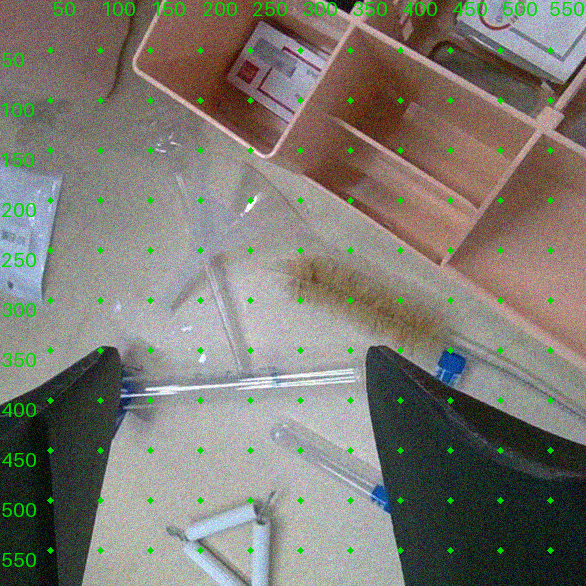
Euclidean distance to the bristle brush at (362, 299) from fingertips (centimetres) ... 16.3
